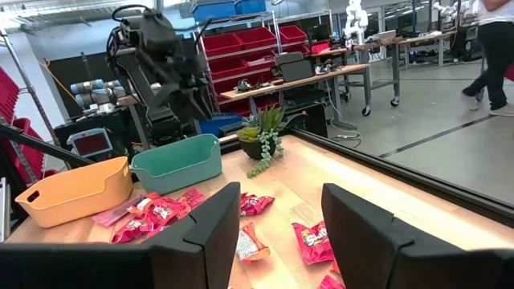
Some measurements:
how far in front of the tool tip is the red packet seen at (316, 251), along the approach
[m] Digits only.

0.154

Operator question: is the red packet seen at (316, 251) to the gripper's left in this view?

no

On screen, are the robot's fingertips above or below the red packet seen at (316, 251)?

above

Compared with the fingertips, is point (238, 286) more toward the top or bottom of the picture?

bottom

